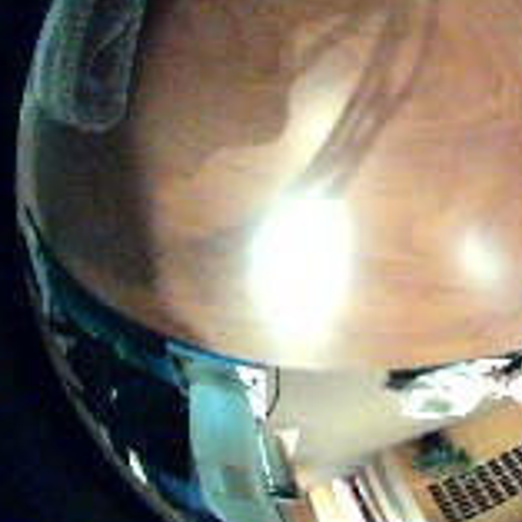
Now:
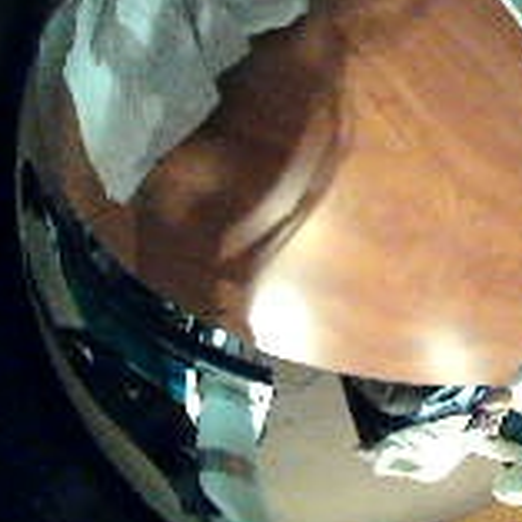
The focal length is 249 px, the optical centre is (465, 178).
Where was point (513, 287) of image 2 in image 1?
out of view
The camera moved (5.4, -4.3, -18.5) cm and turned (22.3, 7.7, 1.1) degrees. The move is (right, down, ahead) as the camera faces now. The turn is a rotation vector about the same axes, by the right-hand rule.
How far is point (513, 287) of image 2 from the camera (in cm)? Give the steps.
In image 1: out of view, so can't triangulate
Depth by eye: about 43.8 cm
